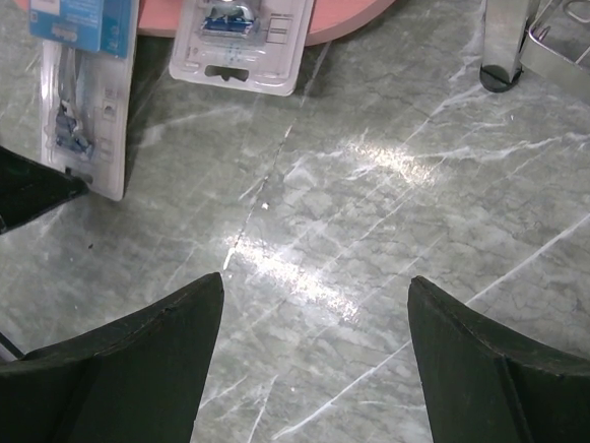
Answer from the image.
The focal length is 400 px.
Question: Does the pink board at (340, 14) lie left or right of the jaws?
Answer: Hmm, right.

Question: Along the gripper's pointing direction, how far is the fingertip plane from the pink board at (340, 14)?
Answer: Estimated 18.3 centimeters.

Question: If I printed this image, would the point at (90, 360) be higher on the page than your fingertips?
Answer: No.

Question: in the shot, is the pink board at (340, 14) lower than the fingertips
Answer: No.

